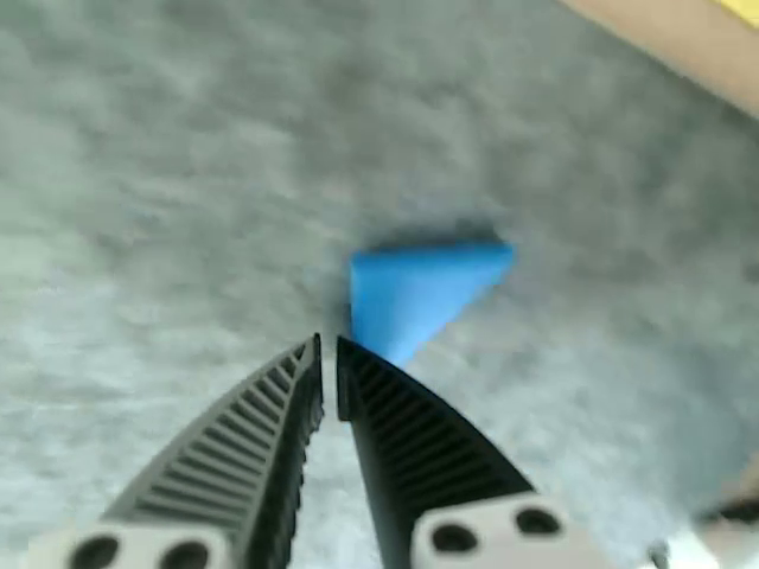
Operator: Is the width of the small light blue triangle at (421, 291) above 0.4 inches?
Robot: Yes
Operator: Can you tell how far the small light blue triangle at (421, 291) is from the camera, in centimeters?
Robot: 11.6 centimeters
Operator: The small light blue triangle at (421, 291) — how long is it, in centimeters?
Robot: 3.6 centimeters
